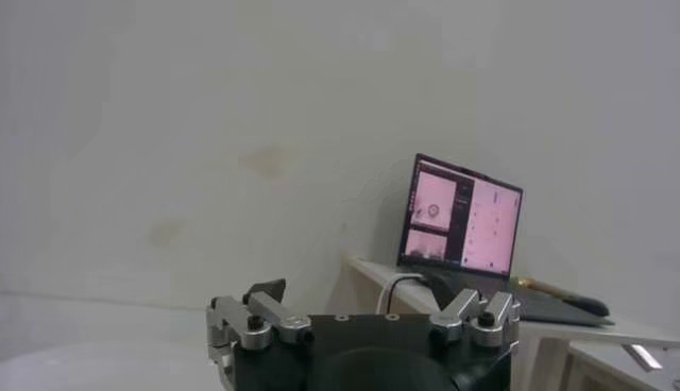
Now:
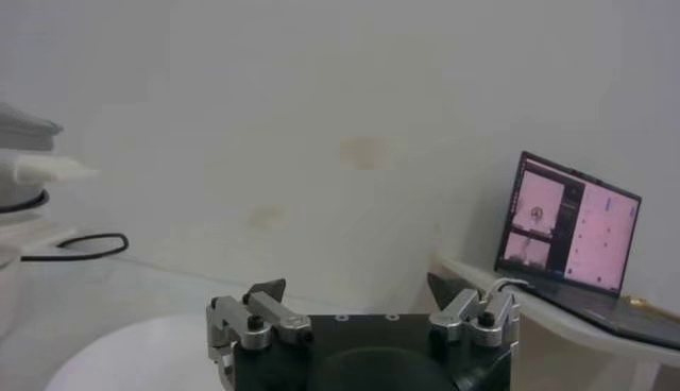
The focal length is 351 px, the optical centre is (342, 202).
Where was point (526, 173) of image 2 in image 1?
[421, 174]
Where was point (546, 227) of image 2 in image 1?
[442, 222]
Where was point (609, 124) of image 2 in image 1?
[494, 125]
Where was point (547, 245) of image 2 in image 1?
[444, 239]
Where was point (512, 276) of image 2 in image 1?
[410, 271]
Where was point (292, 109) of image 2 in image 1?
[187, 121]
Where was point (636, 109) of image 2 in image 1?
[515, 112]
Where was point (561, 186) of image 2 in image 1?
[453, 183]
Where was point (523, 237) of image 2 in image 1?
[422, 233]
